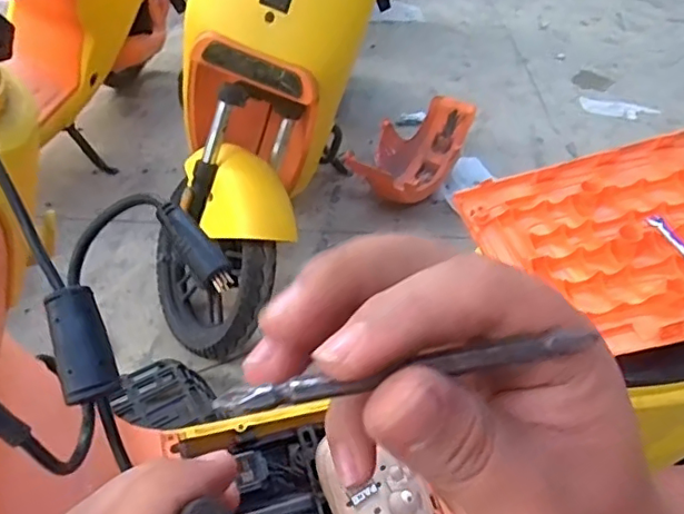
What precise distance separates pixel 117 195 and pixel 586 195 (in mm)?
1357

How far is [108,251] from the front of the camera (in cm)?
149.7

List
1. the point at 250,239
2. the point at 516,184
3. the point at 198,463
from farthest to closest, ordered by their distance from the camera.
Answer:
the point at 250,239 → the point at 516,184 → the point at 198,463

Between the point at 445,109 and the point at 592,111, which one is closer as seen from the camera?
the point at 445,109

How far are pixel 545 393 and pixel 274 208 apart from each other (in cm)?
98.0

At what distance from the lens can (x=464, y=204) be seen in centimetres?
66.6

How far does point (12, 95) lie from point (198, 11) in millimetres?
836

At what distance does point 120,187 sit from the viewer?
170.1 cm

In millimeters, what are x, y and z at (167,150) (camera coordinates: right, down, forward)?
(-491, -299, 1771)

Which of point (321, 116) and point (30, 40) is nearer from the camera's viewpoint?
point (321, 116)

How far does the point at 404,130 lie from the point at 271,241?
3.161 feet

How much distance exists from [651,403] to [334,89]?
0.825 meters

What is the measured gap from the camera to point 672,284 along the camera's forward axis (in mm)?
551

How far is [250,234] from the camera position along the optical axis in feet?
3.575

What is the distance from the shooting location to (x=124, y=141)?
185.3 centimetres

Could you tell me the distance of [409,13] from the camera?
2.573m

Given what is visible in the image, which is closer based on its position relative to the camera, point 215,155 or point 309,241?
point 215,155

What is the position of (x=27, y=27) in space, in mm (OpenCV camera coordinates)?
(-746, -545, 1510)

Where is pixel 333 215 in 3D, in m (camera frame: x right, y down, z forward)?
(-0.023, -0.109, 1.630)

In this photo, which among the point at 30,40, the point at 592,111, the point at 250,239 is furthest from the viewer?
the point at 592,111

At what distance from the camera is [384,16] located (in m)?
2.596

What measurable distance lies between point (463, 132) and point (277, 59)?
837mm

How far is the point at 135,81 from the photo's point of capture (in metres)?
2.207
